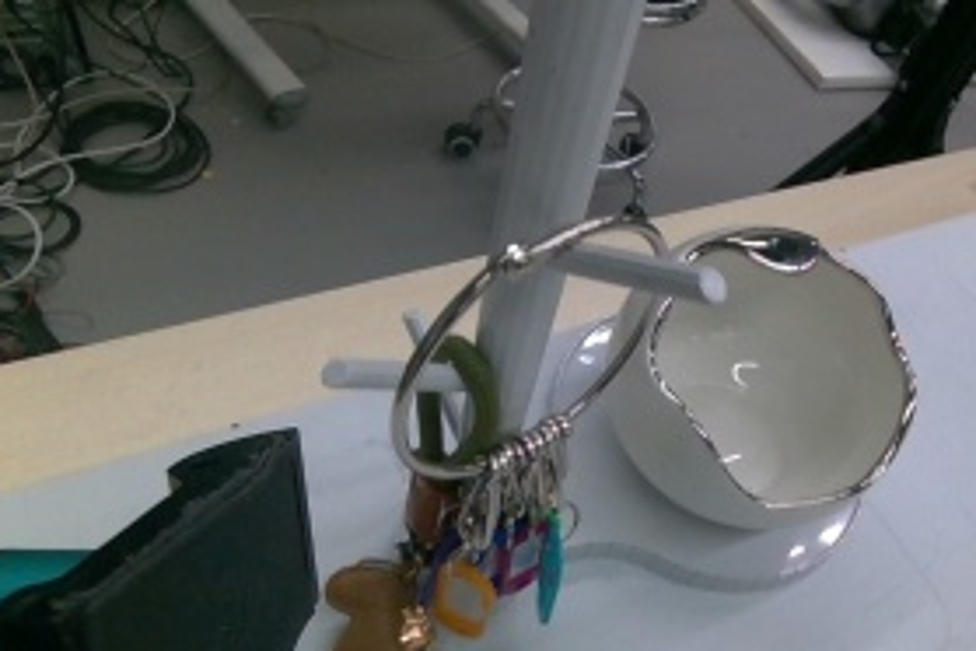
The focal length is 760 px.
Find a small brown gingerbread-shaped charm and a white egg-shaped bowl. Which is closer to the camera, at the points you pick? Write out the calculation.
Small brown gingerbread-shaped charm: at (383, 642), depth ≈ 29.3 cm
White egg-shaped bowl: at (764, 386), depth ≈ 37.6 cm
Comparison: 29.3 < 37.6
Answer: small brown gingerbread-shaped charm
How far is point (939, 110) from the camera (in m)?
1.318
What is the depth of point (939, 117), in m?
1.335
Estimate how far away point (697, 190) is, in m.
1.599
